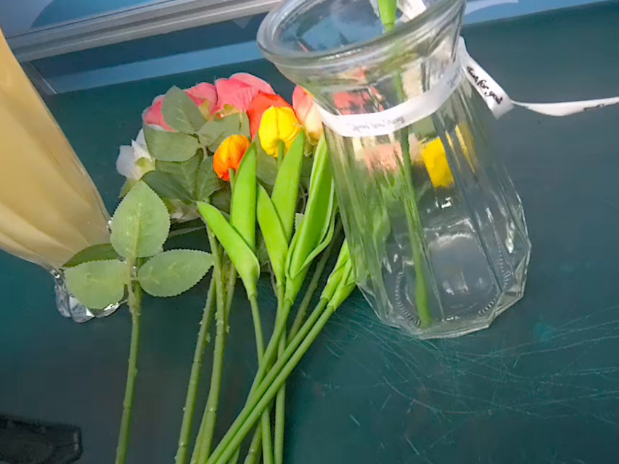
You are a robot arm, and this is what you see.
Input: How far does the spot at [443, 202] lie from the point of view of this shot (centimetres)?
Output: 23.5 centimetres
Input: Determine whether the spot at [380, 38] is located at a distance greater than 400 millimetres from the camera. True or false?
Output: False
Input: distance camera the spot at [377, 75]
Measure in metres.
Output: 0.190 metres
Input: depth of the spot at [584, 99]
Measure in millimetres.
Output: 382 millimetres
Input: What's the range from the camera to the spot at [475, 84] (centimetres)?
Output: 22.0 centimetres
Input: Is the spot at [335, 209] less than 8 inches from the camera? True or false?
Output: False
